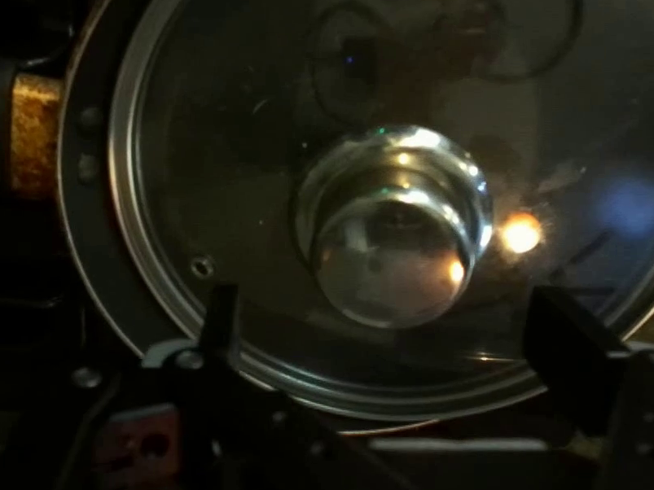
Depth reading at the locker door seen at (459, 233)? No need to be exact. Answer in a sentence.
I can't find the locker door in this picture.

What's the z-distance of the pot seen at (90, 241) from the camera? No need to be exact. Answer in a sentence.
That's 20 cm.

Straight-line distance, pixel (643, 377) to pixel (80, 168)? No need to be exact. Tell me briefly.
Best guess: 17 cm.

